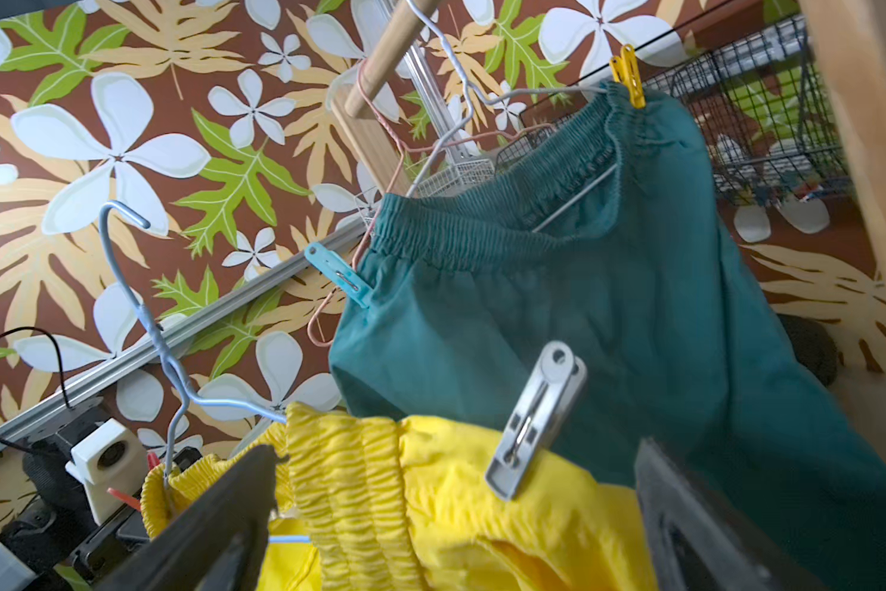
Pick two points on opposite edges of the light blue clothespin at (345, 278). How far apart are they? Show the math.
True size ≈ 5.2 cm
Edge pixels: (309, 246), (367, 298)
Size in pixels = √((367 - 309)² + (298 - 246)²) = 78 px
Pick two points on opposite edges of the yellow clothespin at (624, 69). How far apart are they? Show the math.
True size ≈ 5.1 cm
Edge pixels: (620, 48), (632, 105)
Size in pixels = √((632 - 620)² + (105 - 48)²) = 58 px
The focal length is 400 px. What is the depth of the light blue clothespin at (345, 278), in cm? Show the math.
Depth = focal length × true size / size in pixels = 400 × 5.2 / 78 = 26.7 cm
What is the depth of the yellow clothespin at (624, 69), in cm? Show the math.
Depth = focal length × true size / size in pixels = 400 × 5.1 / 58 = 35.2 cm
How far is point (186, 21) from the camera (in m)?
0.738
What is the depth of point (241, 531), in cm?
8.1
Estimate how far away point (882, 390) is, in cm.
46.4
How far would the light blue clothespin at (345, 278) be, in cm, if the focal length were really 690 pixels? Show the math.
Depth = focal length × true size / size in pixels = 690 × 5.2 / 78 = 46.0 cm
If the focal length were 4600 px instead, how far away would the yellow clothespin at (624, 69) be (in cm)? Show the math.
Depth = focal length × true size / size in pixels = 4600 × 5.1 / 58 = 404.5 cm
